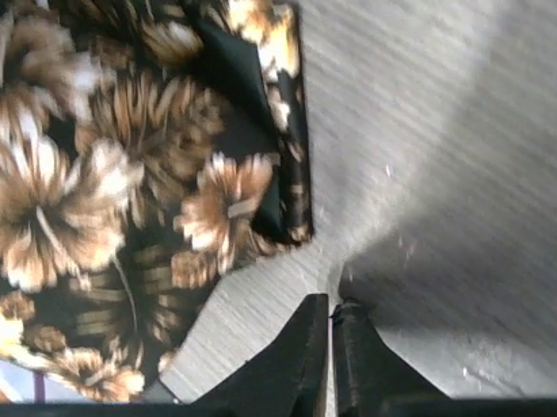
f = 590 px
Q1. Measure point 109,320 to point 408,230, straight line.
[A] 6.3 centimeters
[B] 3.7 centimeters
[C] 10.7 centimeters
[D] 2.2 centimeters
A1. A

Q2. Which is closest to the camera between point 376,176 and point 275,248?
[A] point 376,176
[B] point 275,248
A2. A

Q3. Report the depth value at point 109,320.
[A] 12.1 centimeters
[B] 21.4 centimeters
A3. A

